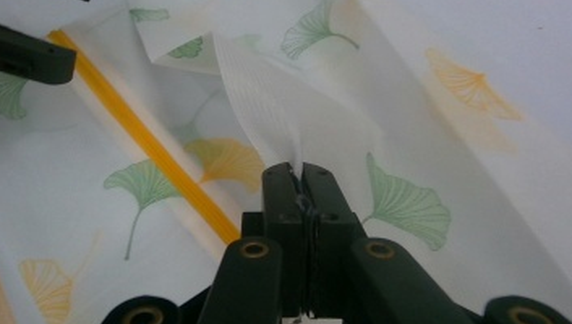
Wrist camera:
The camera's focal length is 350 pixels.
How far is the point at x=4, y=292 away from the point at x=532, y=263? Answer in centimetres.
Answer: 26.6
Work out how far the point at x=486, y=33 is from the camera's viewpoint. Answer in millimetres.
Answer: 267
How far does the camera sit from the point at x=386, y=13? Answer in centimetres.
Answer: 28.1
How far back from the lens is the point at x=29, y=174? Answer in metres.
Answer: 0.207
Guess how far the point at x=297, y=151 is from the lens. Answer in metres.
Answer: 0.138
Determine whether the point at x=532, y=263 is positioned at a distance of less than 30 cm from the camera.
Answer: Yep.
